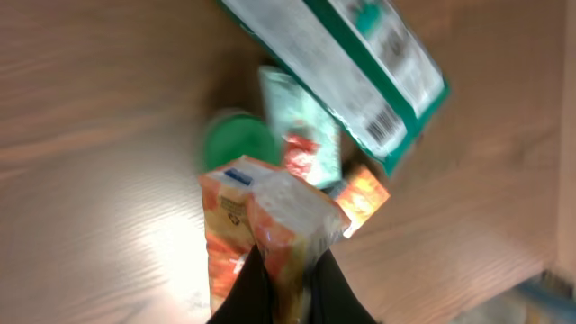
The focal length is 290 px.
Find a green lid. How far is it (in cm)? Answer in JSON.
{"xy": [238, 138], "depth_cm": 23.1}
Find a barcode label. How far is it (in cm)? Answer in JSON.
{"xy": [384, 126], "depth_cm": 32.5}
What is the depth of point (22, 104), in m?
0.257
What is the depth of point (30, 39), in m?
0.247
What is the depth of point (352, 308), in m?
0.061
